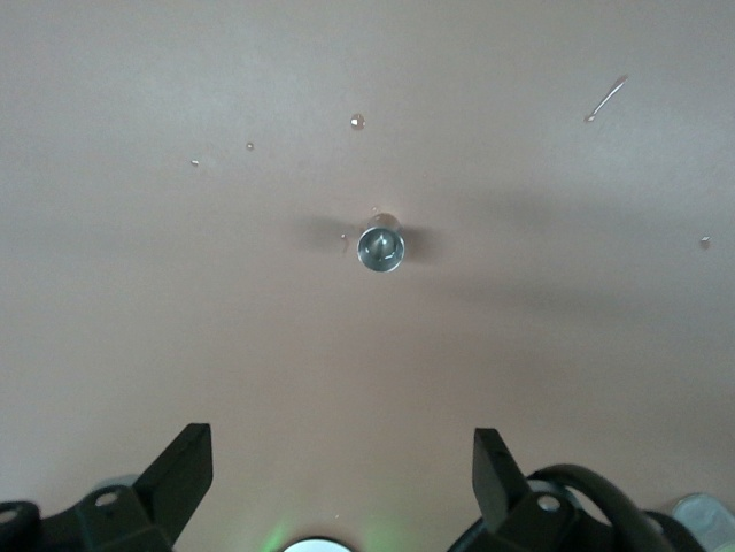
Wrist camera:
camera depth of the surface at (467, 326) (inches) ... 23.6
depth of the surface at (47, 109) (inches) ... 21.3
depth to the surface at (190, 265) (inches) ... 23.3
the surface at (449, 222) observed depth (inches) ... 22.0
